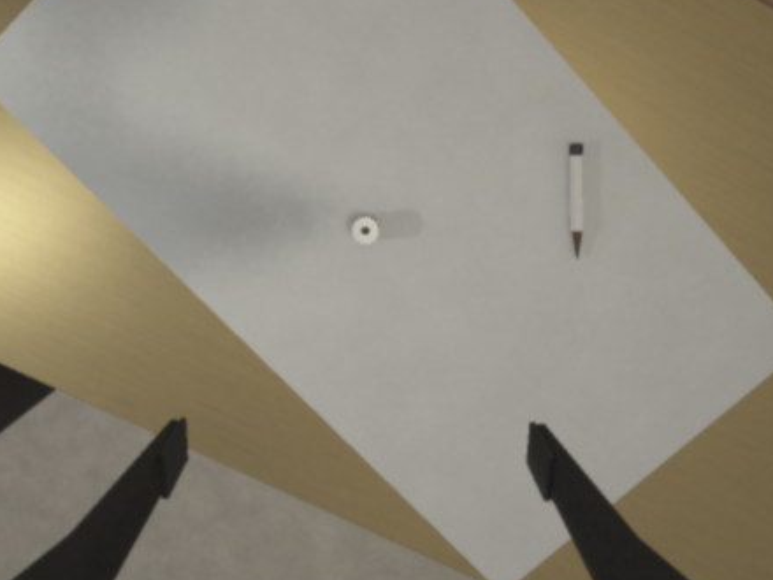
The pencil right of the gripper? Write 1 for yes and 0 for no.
1

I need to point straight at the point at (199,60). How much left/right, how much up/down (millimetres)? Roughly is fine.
124 mm to the left; 122 mm up.

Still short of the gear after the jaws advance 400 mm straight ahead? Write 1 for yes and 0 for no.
0

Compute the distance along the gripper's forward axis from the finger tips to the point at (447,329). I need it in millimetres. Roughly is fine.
About 303 mm.

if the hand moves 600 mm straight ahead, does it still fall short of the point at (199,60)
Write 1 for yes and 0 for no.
0

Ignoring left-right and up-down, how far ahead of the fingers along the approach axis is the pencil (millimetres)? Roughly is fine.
About 298 mm.

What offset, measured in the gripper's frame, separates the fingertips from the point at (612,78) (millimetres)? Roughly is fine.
193 mm to the right; 109 mm up; 313 mm forward.

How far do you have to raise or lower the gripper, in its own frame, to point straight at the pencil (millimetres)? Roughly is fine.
21 mm up.

